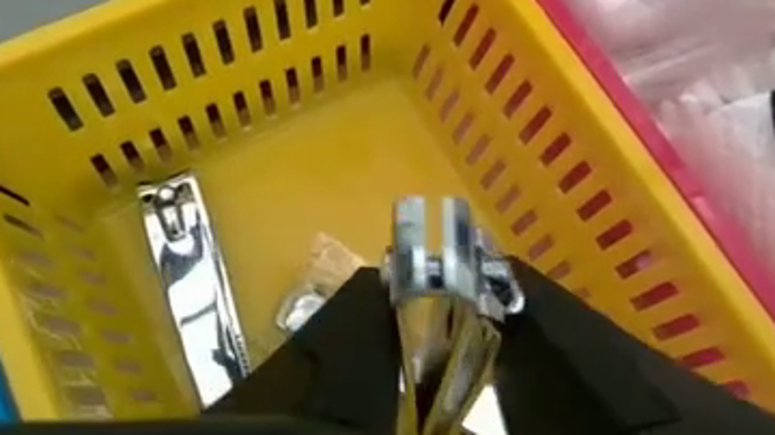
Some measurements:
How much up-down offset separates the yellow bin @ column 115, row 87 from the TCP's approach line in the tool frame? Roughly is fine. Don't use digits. up by two centimetres
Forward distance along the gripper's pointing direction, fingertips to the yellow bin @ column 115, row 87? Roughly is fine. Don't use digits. five centimetres
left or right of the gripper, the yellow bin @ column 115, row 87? left
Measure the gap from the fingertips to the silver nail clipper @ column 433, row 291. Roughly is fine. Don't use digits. two centimetres
